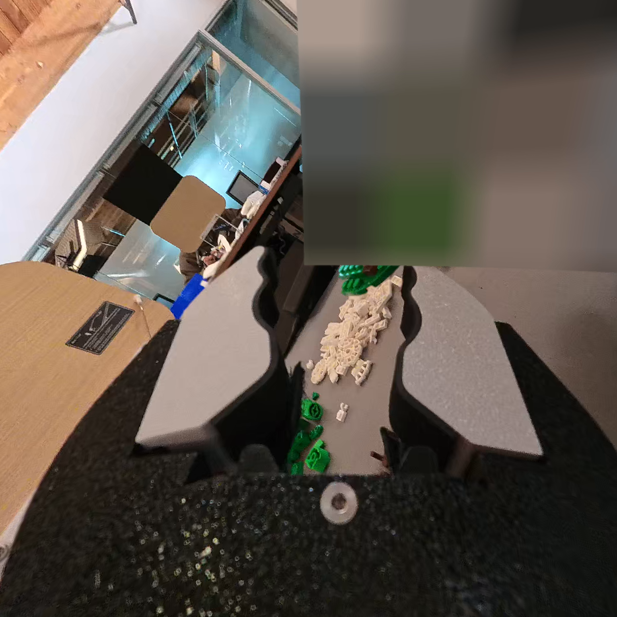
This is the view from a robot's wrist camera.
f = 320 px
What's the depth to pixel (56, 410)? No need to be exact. around 0.4m
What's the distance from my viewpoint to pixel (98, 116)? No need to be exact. around 3.3m
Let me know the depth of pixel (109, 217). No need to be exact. around 3.7m
